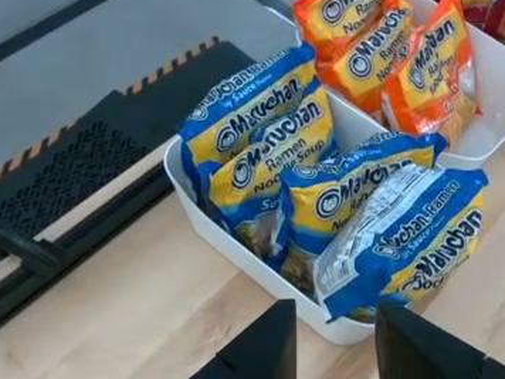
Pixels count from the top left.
[request] Grasp planning: width of the blue Maruchan noodle packet @ <407, 237>? No need to be exact.
[reply] That'd be about 7 cm.
[request] The length of the blue Maruchan noodle packet @ <407, 237> is what? No need to be exact.
[reply] I make the blue Maruchan noodle packet @ <407, 237> about 14 cm.
[request] What is the depth value of the blue Maruchan noodle packet @ <407, 237>? No need to be exact.
[reply] Maybe 28 cm.
